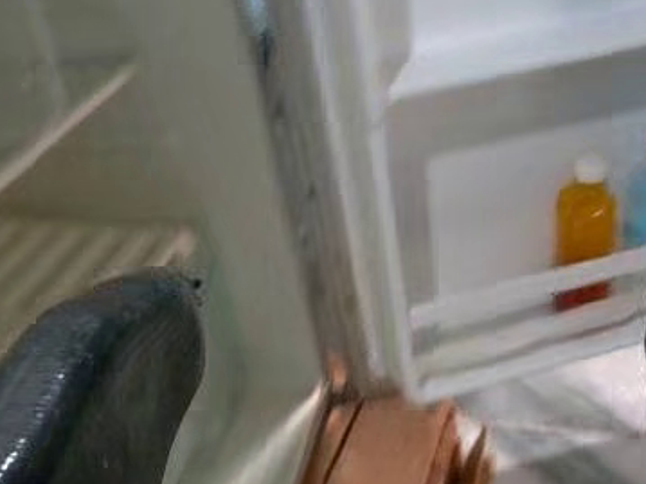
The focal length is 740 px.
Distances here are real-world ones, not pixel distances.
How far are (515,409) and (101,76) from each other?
2.440 feet

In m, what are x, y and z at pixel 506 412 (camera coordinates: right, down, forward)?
(0.268, 0.250, 1.045)

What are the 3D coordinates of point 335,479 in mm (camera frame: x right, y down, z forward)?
(14, 257, 787)

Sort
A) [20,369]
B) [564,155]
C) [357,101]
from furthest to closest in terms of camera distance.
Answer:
[564,155] > [357,101] > [20,369]

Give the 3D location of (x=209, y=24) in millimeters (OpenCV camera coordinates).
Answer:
(-84, -164, 567)

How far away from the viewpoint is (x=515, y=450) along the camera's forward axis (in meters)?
0.989

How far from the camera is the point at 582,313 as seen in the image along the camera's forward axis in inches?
29.19

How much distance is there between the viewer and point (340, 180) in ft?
2.031

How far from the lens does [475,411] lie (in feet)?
3.466

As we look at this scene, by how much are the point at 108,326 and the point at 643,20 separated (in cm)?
61.5

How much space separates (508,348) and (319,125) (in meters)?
0.324

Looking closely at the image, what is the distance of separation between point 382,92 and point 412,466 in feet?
1.385

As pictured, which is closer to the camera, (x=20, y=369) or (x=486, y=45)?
(x=20, y=369)

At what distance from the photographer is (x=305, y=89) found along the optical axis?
601 mm

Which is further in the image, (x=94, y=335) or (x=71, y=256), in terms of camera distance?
(x=71, y=256)

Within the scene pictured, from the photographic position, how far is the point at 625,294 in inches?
29.12

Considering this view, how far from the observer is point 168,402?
90 millimetres

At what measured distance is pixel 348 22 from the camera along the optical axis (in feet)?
1.755

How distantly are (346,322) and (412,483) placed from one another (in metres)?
0.190

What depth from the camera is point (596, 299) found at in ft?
2.456

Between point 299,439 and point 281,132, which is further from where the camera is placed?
point 299,439

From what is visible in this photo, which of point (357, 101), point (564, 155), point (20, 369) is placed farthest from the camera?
point (564, 155)

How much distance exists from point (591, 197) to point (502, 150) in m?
0.099
